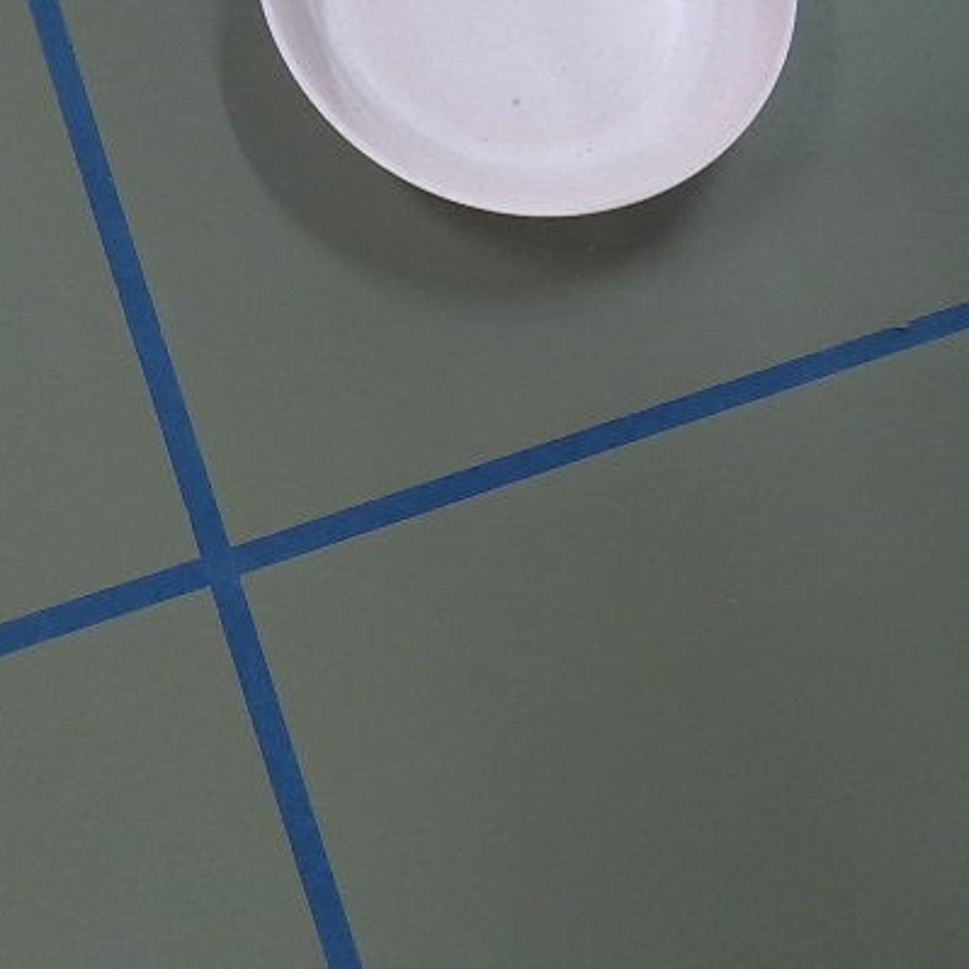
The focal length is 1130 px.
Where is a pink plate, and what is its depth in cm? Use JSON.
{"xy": [540, 20], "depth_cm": 43.3}
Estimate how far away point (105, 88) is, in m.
0.407
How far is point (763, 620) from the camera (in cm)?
41.0
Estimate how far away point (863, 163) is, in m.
0.447
